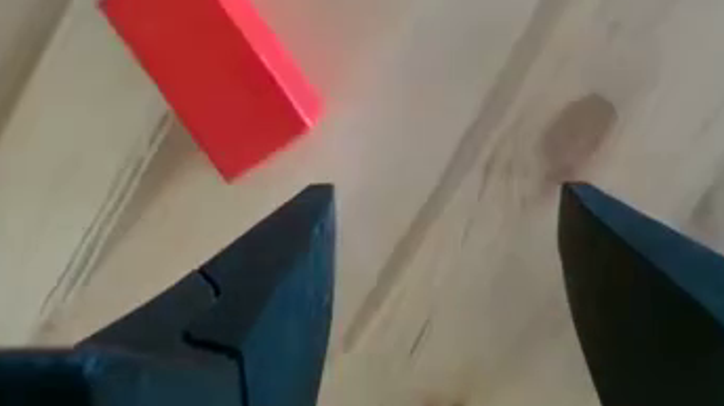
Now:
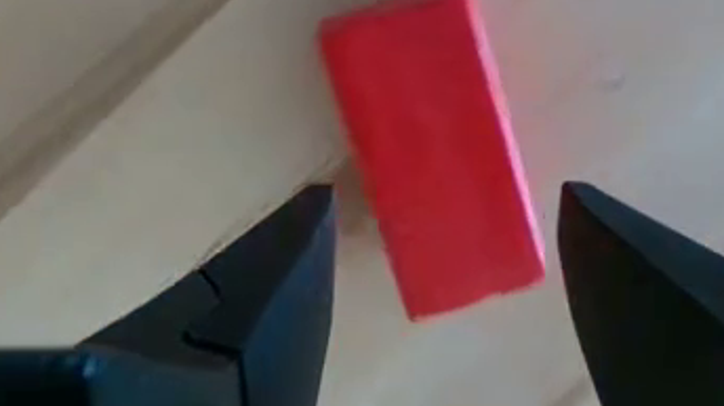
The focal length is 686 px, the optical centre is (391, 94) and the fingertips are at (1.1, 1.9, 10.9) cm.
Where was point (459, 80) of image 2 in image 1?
[206, 10]
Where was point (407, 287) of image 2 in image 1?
[219, 165]
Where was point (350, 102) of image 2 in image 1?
[136, 46]
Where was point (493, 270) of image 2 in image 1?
[273, 137]
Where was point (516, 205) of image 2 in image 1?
[277, 90]
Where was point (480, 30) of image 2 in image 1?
out of view
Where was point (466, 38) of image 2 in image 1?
out of view
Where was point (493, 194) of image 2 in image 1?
[261, 91]
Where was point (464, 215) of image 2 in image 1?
[239, 103]
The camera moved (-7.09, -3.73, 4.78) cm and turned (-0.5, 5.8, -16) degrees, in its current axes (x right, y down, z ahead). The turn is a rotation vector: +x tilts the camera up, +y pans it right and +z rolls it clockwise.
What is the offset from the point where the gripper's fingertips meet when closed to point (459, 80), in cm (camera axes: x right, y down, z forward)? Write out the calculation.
Match in image 1: (206, 10)
Lens distortion: small
With the camera's turn undone = (206, 10) rotated by (0.5, -5.8, 16) degrees = (162, -58)
Shift in x = 162 - 459 = -297 px
Pixels from centre = 162 - 391 = -229 px
Depth = (focal length · move right - pixels from centre · move ahead) / shift = (686 · (-7.09) - (-229) · 4.78) / (-297) = (-4863.74 - (-1094.62)) / (-297) = -3769.12 / (-297) = 12.7 cm
Right of the camera = (x - centre x) · depth / focal length = (459 - 391) · 12.7 / 686 = 1.3 cm
Down from the camera = (y - centre y) · depth / focal length = (80 - 94) · 12.7 / 686 = -0.3 cm
From the fingertips = (right, down, depth) - fingertips = (1.3, -0.3, 12.7) - (1.1, 1.9, 10.9) = (0.2, -2.2, 1.8) cm
Between the fingers? no
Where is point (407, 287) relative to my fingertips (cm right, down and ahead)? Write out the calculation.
Match in image 1: (219, 165)
Lens distortion: small
With the camera's turn undone = (219, 165) rotated by (0.5, -5.8, 16) degrees = (131, 100)
Shift in x = 131 - 407 = -276 px
Pixels from centre = 131 - 391 = -260 px
Depth = (focal length · move right - pixels from centre · move ahead) / shift = (686 · (-7.09) - (-260) · 4.78) / (-276) = (-4863.74 - (-1242.8)) / (-276) = -3620.94 / (-276) = 13.1 cm
Right of the camera = (x - centre x) · depth / focal length = (407 - 391) · 13.1 / 686 = 0.3 cm
Down from the camera = (y - centre y) · depth / focal length = (287 - 94) · 13.1 / 686 = 3.7 cm
From the fingertips = (right, down, depth) - fingertips = (0.3, 3.7, 13.1) - (1.1, 1.9, 10.9) = (-0.8, 1.8, 2.2) cm
Between the fingers? no
